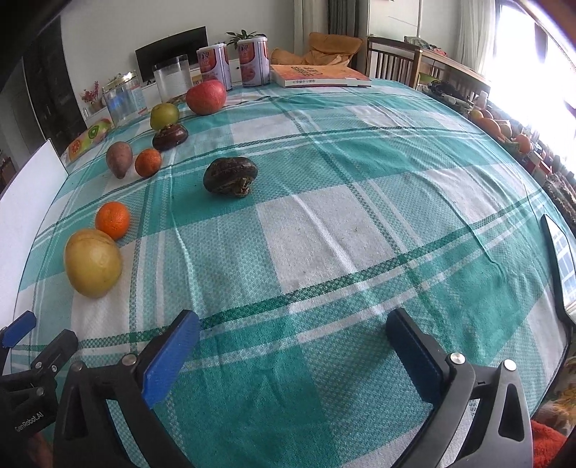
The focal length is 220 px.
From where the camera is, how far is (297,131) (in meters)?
0.23

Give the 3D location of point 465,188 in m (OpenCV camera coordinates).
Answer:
(0.185, -0.063, 0.176)

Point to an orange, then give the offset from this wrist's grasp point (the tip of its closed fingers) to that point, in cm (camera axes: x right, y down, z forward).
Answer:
(112,220), offset (-14.4, -5.9, 0.5)

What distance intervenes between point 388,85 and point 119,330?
0.68 meters

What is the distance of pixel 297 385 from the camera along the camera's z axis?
9.0 cm

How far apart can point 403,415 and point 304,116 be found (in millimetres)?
321

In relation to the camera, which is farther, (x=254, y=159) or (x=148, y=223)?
(x=254, y=159)

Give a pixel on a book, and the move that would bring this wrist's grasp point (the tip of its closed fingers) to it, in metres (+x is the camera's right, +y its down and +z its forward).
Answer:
(319, 76), offset (0.057, -0.395, 0.230)

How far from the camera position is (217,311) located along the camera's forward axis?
113 millimetres

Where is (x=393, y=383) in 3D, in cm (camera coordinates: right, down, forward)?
(5.1, 6.8, 8.8)

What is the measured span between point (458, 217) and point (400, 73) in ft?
6.71

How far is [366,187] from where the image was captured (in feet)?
0.56

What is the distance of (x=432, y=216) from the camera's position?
0.497 ft

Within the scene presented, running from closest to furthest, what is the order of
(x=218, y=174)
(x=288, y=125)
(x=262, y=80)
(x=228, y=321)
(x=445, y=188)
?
1. (x=228, y=321)
2. (x=218, y=174)
3. (x=445, y=188)
4. (x=288, y=125)
5. (x=262, y=80)

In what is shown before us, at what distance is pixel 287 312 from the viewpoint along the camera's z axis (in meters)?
0.11

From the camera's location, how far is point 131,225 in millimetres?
157

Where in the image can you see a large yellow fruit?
[93, 263]

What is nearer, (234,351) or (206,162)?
(234,351)

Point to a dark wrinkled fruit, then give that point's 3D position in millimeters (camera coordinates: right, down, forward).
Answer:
(230, 175), at (-44, -52, 150)

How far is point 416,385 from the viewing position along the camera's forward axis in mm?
67

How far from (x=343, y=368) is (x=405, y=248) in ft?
0.28
